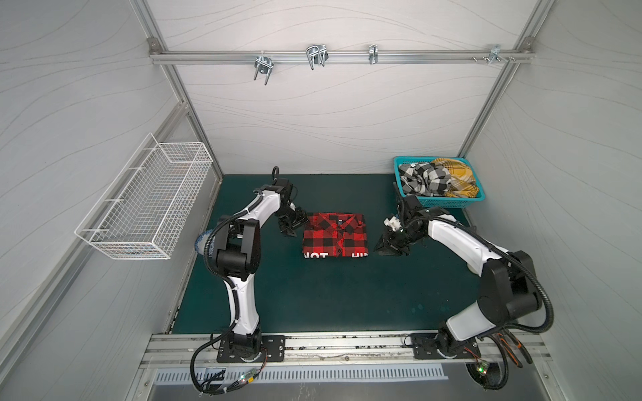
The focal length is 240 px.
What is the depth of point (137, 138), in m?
0.738
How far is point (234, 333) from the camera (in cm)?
64.3
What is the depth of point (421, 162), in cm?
118.0
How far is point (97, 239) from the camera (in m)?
0.565
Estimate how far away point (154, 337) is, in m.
0.780
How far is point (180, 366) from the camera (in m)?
0.728
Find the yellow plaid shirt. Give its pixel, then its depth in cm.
(463, 183), 107.0 cm
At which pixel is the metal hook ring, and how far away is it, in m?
(373, 59), 0.805 m
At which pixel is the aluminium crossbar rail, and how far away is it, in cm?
(468, 56), 81.9 cm
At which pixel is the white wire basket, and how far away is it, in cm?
(147, 211), 70.2 cm
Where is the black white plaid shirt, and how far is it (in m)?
(438, 178), 1.065 m
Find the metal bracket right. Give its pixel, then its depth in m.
(495, 54), 0.790 m
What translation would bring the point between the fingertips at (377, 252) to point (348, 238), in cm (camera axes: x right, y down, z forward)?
-9.2, -2.8, 10.6
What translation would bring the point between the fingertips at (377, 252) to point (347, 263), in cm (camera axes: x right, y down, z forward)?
-9.7, 6.4, 8.9
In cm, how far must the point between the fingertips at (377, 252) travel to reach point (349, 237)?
15.2
